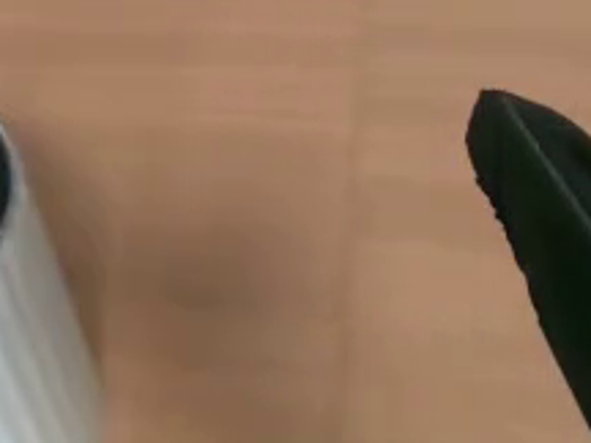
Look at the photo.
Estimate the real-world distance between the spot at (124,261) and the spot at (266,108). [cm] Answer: Straight-line distance, the spot at (124,261) to the spot at (266,108): 15.4cm.
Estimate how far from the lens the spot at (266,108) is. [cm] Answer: Measured from the camera, the spot at (266,108) is 64.6cm away.
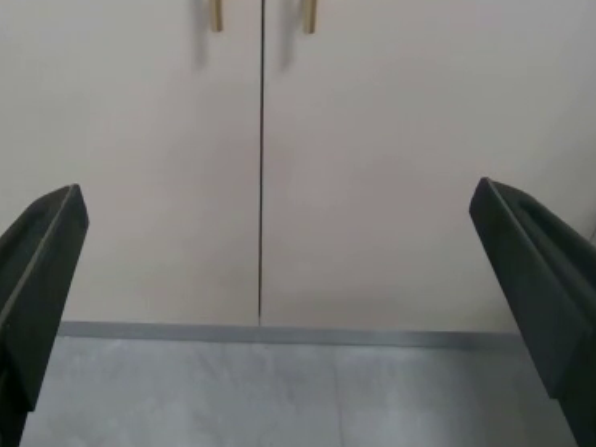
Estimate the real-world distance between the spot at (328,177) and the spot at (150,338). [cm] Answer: Straight-line distance, the spot at (328,177) to the spot at (150,338): 49.9cm.
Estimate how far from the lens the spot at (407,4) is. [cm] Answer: Measured from the camera, the spot at (407,4) is 46.4cm away.
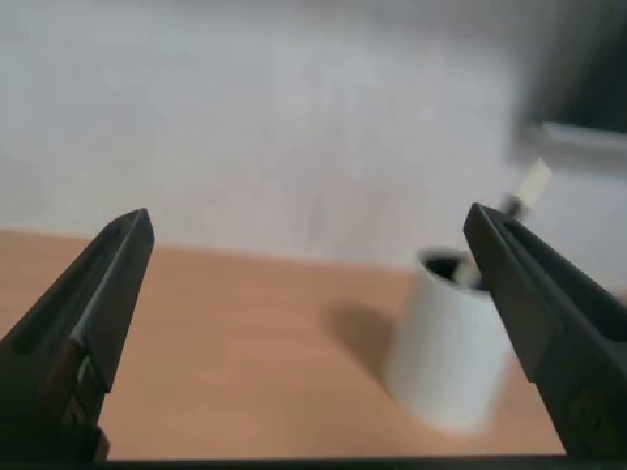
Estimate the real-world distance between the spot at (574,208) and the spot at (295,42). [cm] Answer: Straight-line distance, the spot at (574,208) to the spot at (295,42): 77.5cm.
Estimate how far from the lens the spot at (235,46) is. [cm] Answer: Measured from the camera, the spot at (235,46) is 81.9cm away.
